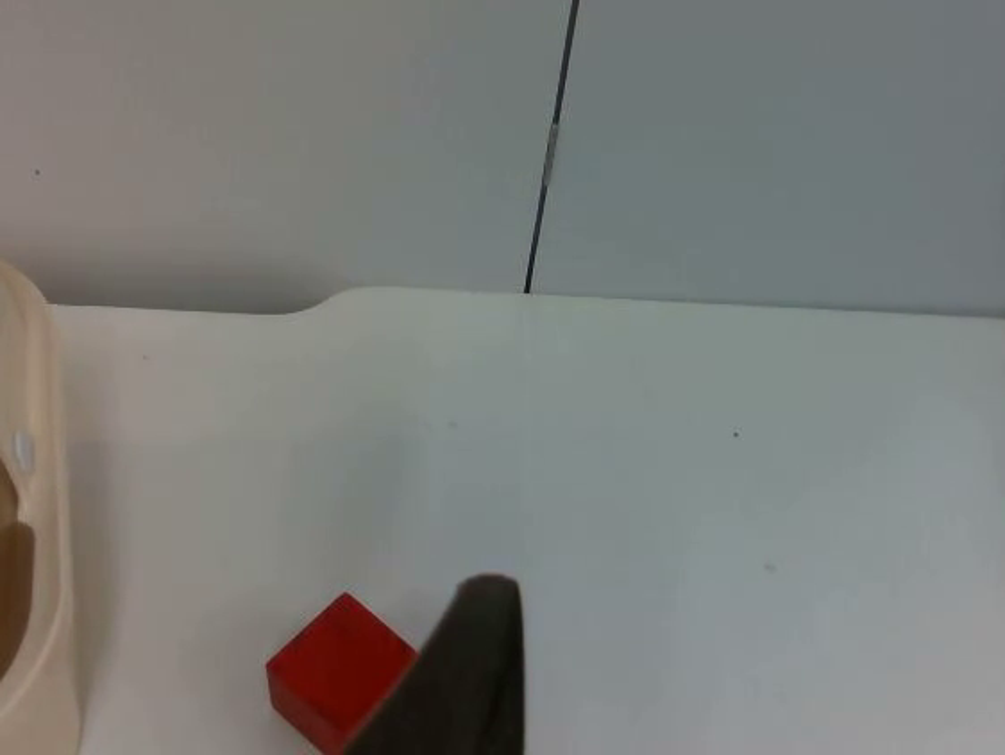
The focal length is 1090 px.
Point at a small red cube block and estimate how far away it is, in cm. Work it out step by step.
Location: (344, 664)
Edges: (292, 721), (381, 621)
Size in pixels = √((381 - 292)² + (721 - 621)²) = 134 px
Real size ≈ 6.0 cm
Distance from the camera = focal length · real size / size in pixels = 1090 · 6.0 / 134 = 48.8 cm
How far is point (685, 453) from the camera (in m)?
0.664
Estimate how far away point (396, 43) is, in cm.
57.7
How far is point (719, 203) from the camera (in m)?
0.682
